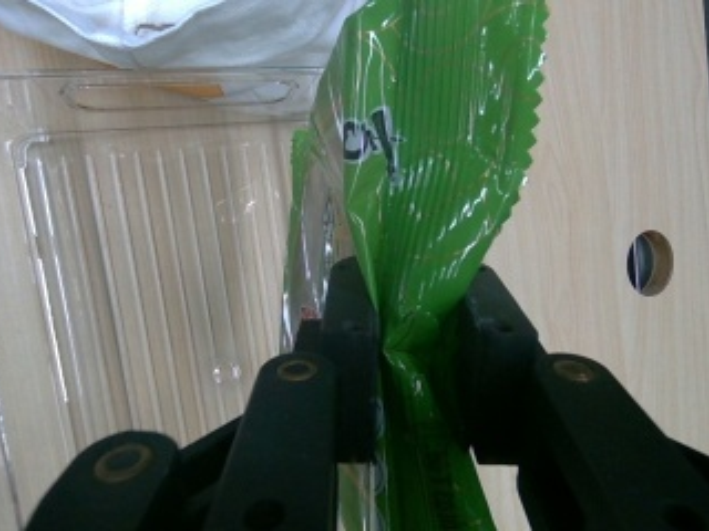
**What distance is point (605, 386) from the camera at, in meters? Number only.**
0.069

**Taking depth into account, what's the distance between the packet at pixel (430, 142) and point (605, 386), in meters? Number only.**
0.048

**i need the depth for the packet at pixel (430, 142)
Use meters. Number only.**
0.085

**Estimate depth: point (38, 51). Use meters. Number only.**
0.220

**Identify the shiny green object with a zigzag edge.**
It is a plastic packet, like a snack or food wrapper.

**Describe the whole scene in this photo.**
A black two-fingered gripper is pinching a shiny green packet above a light wood-grain surface. A clear plastic tray with ridges lies on the left, and some white material is at the top left. A round hole is visible in the surface on the right.

